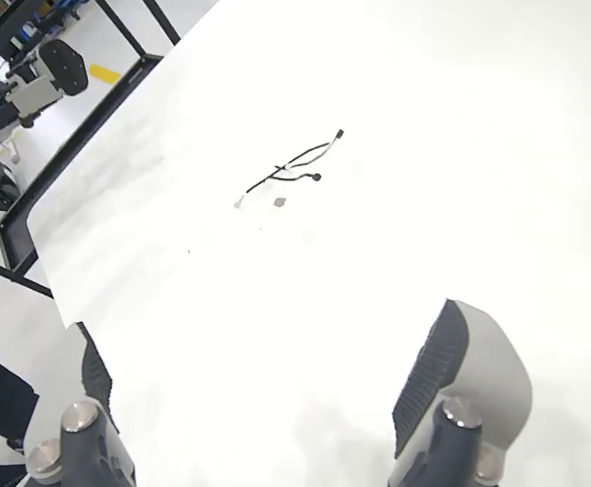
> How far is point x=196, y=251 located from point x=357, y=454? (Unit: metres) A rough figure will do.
0.22 m
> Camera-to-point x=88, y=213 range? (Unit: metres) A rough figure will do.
0.43 m
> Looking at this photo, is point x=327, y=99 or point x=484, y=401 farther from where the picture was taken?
point x=327, y=99
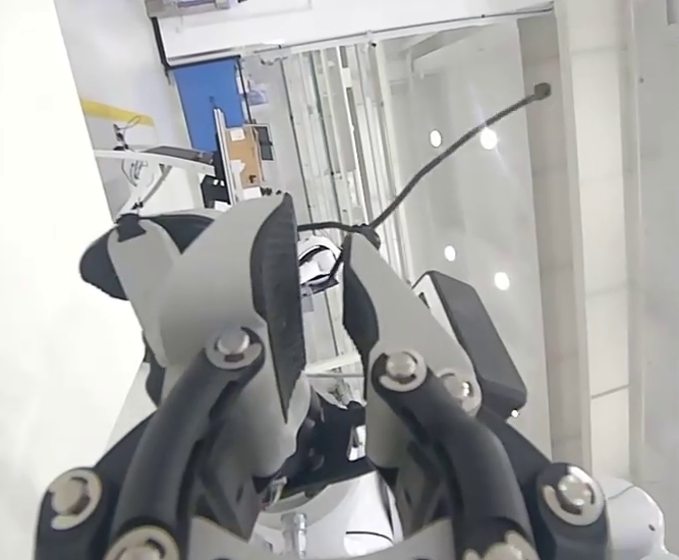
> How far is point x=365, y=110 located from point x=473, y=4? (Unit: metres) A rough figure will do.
2.03 m
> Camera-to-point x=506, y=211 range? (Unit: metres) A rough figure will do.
5.33 m
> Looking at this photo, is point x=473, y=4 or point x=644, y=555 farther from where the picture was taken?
point x=473, y=4
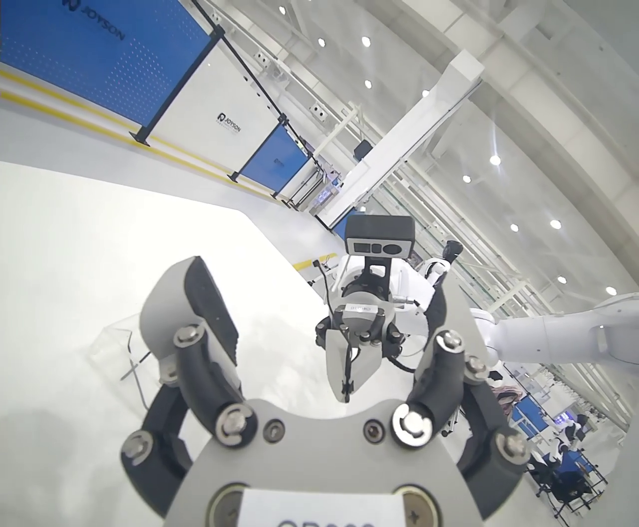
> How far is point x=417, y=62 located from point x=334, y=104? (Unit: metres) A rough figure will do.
1.87 m
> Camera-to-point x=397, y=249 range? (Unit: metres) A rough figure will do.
0.23 m
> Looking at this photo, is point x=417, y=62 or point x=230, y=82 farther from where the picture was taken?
point x=417, y=62
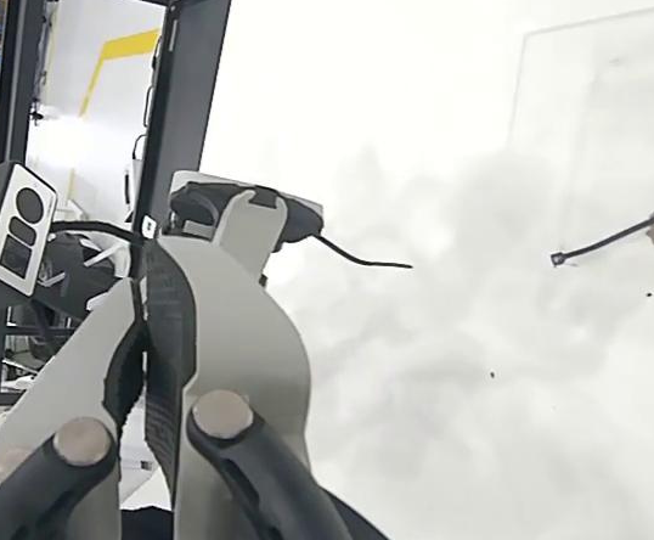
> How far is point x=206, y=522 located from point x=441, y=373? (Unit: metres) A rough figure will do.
0.26 m
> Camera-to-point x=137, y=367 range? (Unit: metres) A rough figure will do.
0.10 m
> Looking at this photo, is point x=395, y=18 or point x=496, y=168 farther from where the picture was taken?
point x=395, y=18
